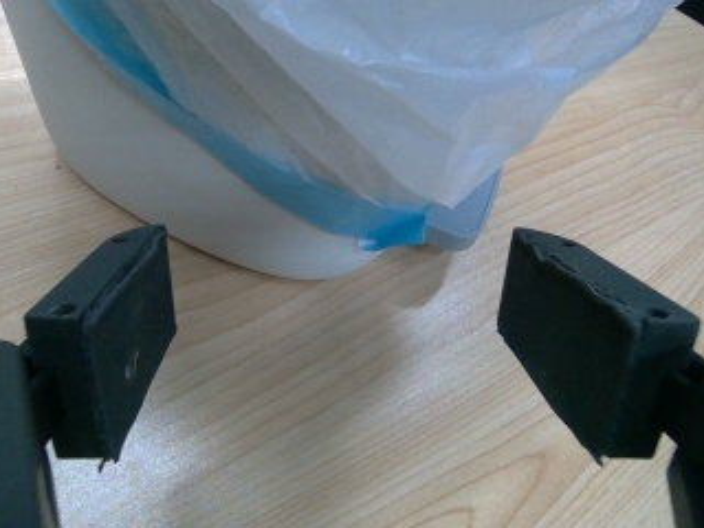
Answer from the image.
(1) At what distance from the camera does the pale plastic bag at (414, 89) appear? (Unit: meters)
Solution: about 0.099 m
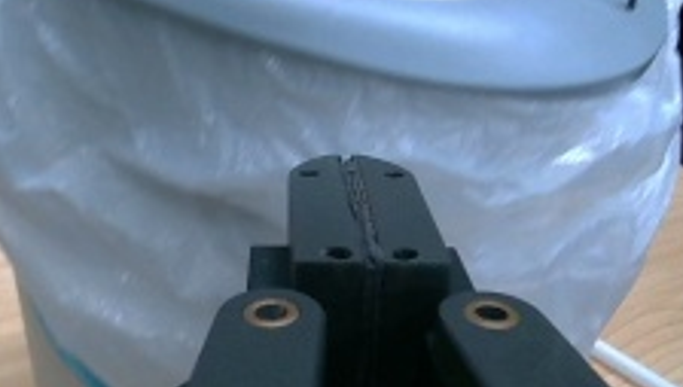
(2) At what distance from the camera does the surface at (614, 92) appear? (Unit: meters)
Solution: about 0.151 m
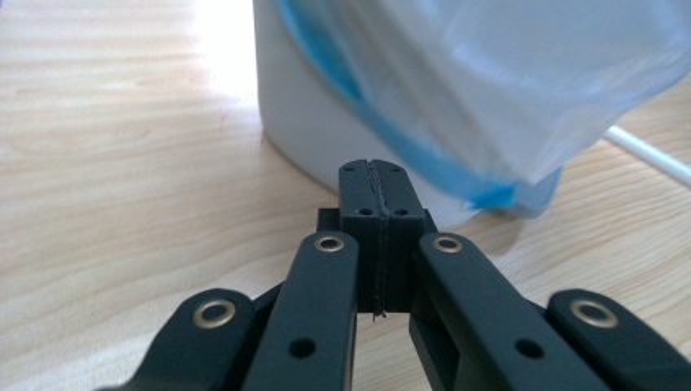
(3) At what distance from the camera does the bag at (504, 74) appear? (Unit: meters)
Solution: about 0.112 m
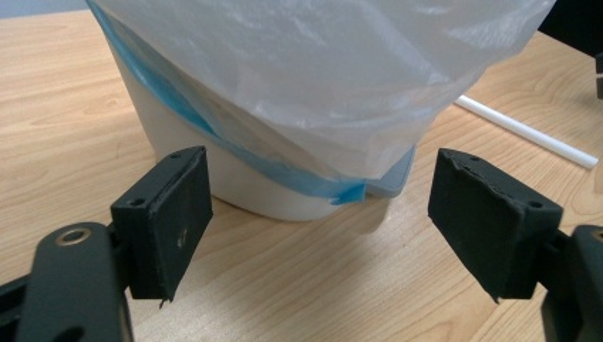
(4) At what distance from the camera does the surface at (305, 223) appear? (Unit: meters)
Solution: about 0.229 m
